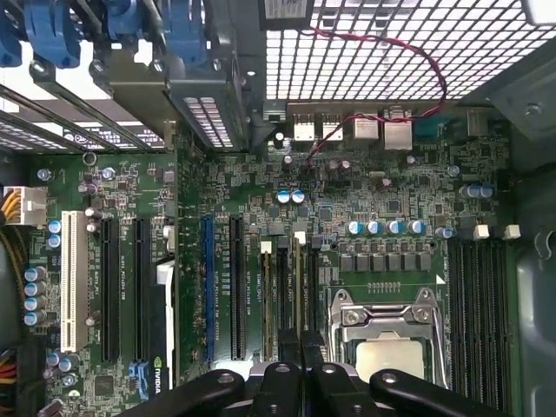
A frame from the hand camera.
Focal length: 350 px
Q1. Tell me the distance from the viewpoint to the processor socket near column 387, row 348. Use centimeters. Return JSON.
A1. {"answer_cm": 21.8}

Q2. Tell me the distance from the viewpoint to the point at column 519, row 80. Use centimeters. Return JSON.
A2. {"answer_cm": 16.4}

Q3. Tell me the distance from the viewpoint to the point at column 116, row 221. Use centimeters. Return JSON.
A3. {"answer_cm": 22.0}

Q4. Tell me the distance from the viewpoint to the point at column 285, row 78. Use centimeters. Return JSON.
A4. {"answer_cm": 16.4}

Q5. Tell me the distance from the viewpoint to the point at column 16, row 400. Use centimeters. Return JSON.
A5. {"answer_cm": 19.4}

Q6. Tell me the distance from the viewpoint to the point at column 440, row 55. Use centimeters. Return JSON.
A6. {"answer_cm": 14.3}

